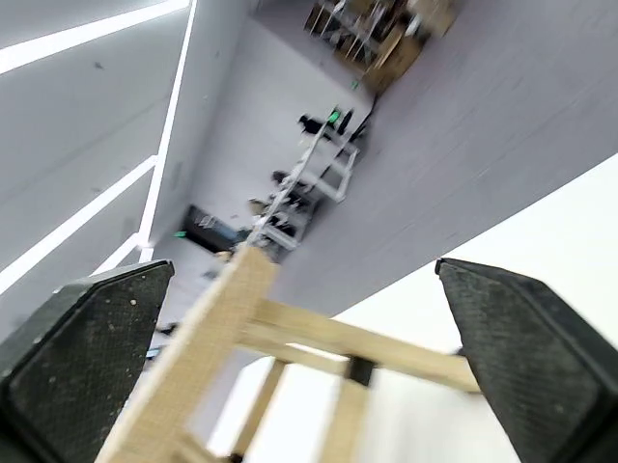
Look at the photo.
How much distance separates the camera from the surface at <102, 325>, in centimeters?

About 6.5 cm.

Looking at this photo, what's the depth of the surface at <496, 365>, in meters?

About 0.071 m.

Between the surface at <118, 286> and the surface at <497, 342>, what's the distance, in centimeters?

About 9.1 cm.

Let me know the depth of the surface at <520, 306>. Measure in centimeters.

About 6.2 cm.

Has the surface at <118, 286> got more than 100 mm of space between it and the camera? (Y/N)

N.

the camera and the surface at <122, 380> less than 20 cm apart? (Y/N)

Y.

